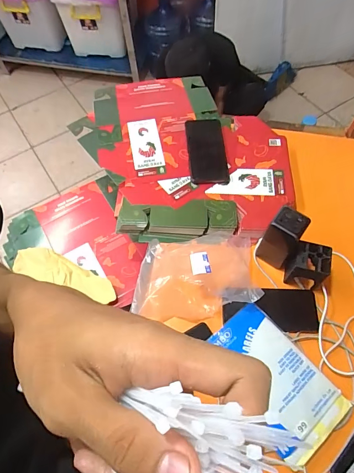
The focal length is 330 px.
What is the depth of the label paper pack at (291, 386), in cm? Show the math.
Edges: (218, 330), (325, 440)
Actual size parallel to the image plane ≈ 24.8 cm
Size in pixels = √((325 - 218)² + (440 - 330)²) = 153 px
Depth = focal length × actual size / size in pixels = 330 × 24.8 / 153 = 53.5 cm
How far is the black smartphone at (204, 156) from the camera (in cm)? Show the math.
Edges: (203, 119), (210, 184)
Actual size parallel to the image plane ≈ 14.2 cm
Size in pixels = √((210 - 203)² + (184 - 119)²) = 65 px
Depth = focal length × actual size / size in pixels = 330 × 14.2 / 65 = 72.1 cm
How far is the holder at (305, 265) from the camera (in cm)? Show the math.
Edges: (286, 263), (330, 273)
Actual size parallel to the image plane ≈ 8.1 cm
Size in pixels = √((330 - 286)² + (273 - 263)²) = 45 px
Depth = focal length × actual size / size in pixels = 330 × 8.1 / 45 = 59.4 cm
